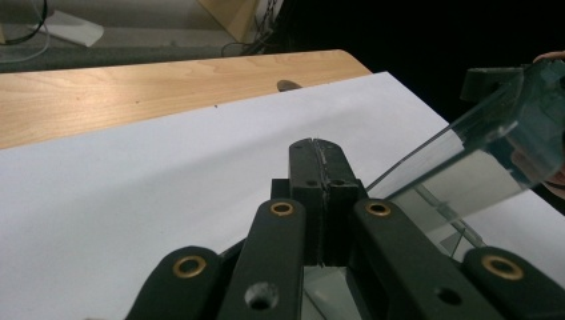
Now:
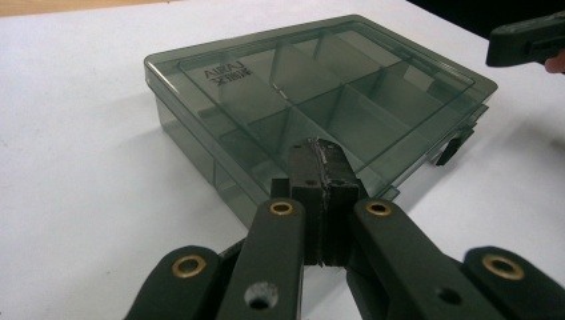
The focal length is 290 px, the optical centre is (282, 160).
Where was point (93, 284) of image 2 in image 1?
out of view
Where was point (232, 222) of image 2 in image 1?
out of view
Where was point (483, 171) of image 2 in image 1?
out of view
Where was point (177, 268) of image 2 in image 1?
on the gripper
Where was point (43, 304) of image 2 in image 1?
out of view
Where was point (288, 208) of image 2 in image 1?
on the gripper
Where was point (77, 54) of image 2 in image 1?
[141, 202]
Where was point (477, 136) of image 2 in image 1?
hidden
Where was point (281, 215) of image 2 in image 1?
on the gripper
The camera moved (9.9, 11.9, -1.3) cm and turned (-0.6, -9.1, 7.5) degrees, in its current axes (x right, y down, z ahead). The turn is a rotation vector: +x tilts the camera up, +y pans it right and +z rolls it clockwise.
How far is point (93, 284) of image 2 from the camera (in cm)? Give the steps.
Same point in image 1: out of view, so can't triangulate
Depth by eye ≈ 12.0 cm
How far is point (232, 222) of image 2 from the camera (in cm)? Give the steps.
Same point in image 1: out of view, so can't triangulate
Depth by eye ≈ 15.1 cm
